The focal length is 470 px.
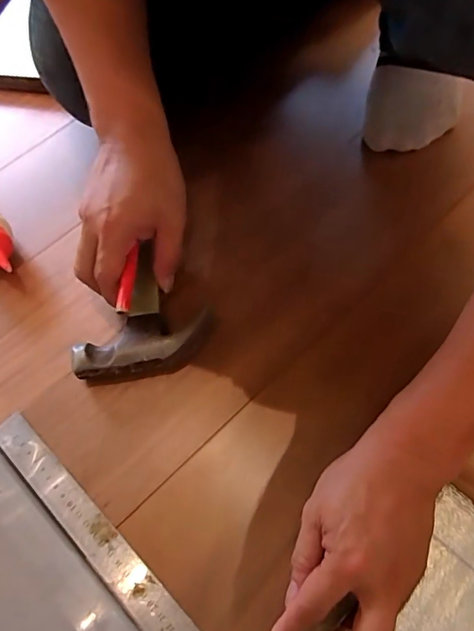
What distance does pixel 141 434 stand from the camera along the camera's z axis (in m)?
0.384

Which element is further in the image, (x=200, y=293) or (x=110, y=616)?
(x=200, y=293)

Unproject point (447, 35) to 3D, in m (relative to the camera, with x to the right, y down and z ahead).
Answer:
(0.094, -0.122, 0.227)

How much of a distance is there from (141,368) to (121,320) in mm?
62

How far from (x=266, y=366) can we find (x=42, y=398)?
0.648 ft

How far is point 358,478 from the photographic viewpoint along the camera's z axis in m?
0.295

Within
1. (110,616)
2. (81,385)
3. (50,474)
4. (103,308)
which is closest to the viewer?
(110,616)

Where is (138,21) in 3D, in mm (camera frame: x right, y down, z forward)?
(-78, -228, 410)

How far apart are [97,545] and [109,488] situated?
4.3 centimetres

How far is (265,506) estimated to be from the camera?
0.343 m

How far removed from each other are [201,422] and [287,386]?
79 mm

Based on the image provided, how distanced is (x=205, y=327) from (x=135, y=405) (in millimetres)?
91

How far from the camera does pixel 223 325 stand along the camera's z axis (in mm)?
425

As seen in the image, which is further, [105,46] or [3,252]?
[3,252]

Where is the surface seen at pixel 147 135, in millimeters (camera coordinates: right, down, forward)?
(-72, -141, 404)

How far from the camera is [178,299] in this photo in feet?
1.460

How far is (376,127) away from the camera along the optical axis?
20.50 inches

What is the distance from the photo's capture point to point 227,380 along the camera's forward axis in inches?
15.76

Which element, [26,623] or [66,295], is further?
[66,295]

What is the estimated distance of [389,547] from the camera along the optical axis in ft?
0.896

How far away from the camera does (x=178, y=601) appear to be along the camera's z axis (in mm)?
308

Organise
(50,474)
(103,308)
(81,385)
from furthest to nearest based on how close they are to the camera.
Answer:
(103,308), (81,385), (50,474)

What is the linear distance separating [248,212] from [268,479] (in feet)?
0.914
